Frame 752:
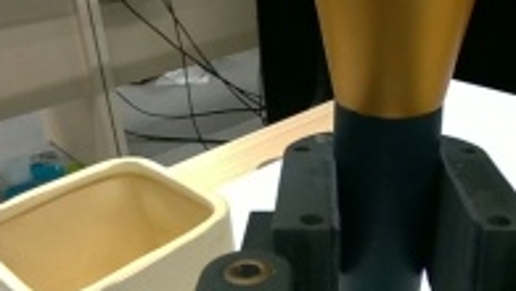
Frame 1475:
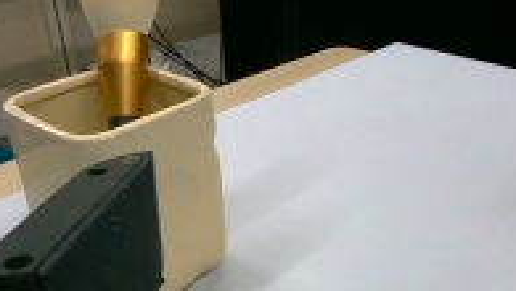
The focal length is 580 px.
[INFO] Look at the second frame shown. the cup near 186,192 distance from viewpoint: 29.8 cm.
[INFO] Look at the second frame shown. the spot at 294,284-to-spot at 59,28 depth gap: 135.9 cm.
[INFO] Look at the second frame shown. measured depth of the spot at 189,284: 33.1 cm.
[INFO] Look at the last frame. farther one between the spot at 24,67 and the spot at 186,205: The spot at 24,67.
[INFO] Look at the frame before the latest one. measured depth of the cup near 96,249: 27.6 cm.
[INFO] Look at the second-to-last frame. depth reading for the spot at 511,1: 106.6 cm.
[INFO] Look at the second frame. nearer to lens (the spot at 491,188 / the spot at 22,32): The spot at 491,188.
